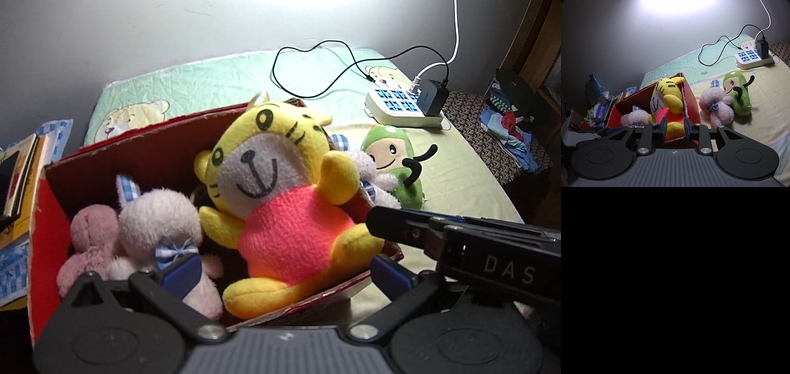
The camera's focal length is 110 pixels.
State how much farther from the camera the pale pink bunny at (x=638, y=116) is than the yellow tiger plush at (x=670, y=97). Give it in inches.
3.0 inches
How far do you reckon the spot at (x=685, y=8) is from the green plush at (x=740, y=95) in inches?
20.9 inches
how far between the white power strip at (x=753, y=60) and the yellow tiger plush at (x=670, y=97)
Give it in inches.
13.6 inches
I want to know how far the pale pink bunny at (x=638, y=116) is from the spot at (x=646, y=28). Give it in inches.
20.2 inches
So how far away from us is the spot at (x=702, y=130) in this picture in inches?
3.4 inches
By how much does the camera's distance to the white power strip at (x=753, y=60) exceed its distance to the green plush at (x=740, y=95) in inches?
3.6 inches
The spot at (x=685, y=8) — depth in inches?
17.8 inches
In this picture, how far from the camera is the spot at (x=645, y=14) in inches?
18.5 inches
